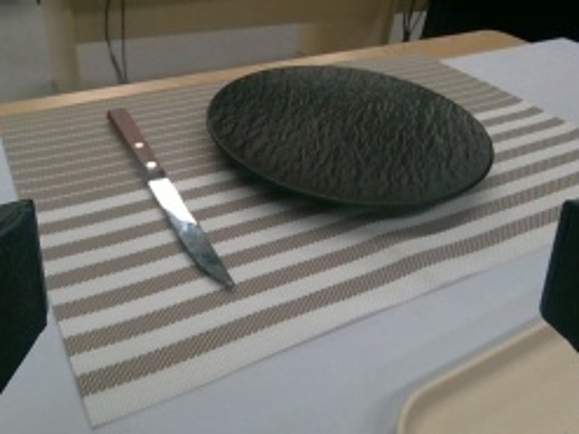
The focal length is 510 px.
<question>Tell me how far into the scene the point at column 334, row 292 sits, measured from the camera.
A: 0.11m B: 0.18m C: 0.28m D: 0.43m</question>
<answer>C</answer>
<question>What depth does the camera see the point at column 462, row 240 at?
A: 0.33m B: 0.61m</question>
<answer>A</answer>
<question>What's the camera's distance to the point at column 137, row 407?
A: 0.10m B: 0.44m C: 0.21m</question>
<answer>C</answer>
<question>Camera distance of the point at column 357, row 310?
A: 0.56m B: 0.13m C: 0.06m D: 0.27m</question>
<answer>D</answer>
